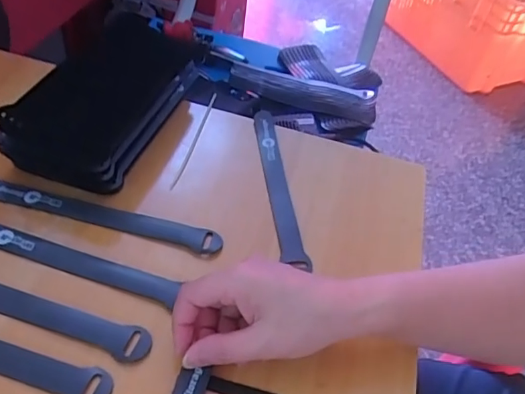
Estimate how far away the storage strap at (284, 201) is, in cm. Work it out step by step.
Edges: (258, 111), (299, 268)
True size ≈ 14.8 cm
Apparent size = √((299 - 258)² + (268 - 111)²) = 162 px
Focal length ≈ 500 px
Depth = focal length · true size / apparent size = 500 · 14.8 / 162 = 45.7 cm
